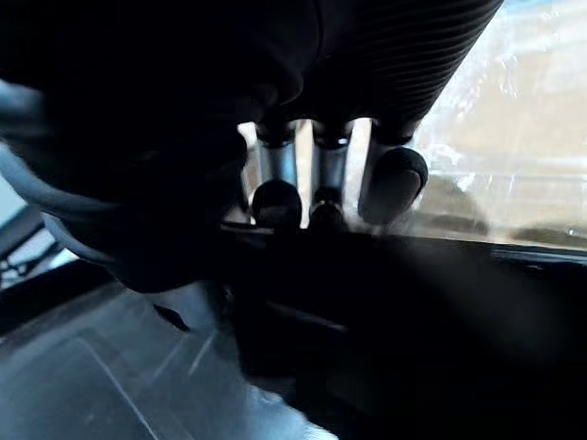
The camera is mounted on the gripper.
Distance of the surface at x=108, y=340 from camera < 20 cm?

Yes.

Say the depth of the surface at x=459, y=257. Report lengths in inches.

Roughly 2.5 in.

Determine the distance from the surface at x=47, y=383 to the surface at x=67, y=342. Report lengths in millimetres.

Roughly 17 mm.

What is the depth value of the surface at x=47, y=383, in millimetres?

Roughly 113 mm.

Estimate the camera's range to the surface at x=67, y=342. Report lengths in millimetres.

Roughly 122 mm.

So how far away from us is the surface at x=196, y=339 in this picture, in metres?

Roughly 0.110 m.

